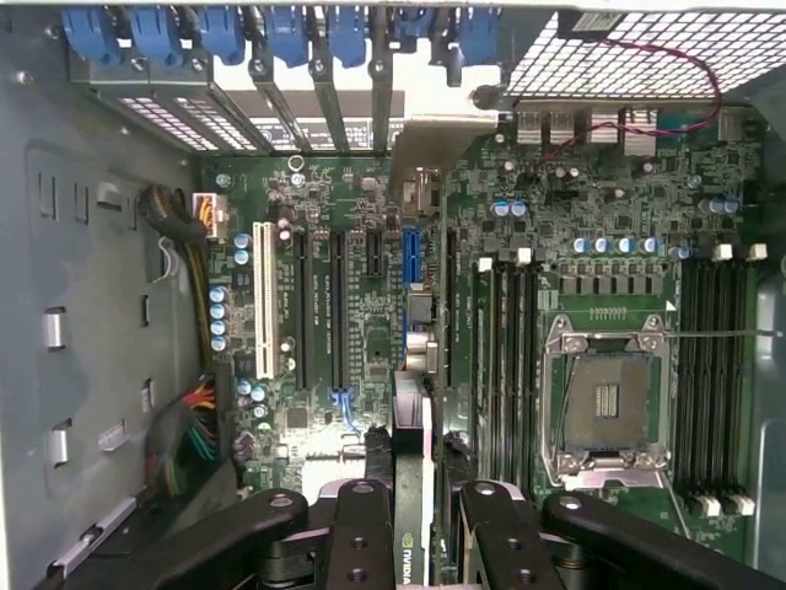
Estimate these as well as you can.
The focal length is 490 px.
**Turning the picture 90 degrees anticlockwise into portrait, which half would hold the CPU socket, the top or bottom?**
Top.

**Would the CPU socket mostly fit inside a crop of the image's right half?**
Yes.

**If something struck the motherboard near (593,261) on its left as seen in the photo, would the motherboard near (593,261) move toward the middle or the edge of the frame?**
The edge.

**Which side of the image is free of the motherboard near (593,261), right or left?**
Left.

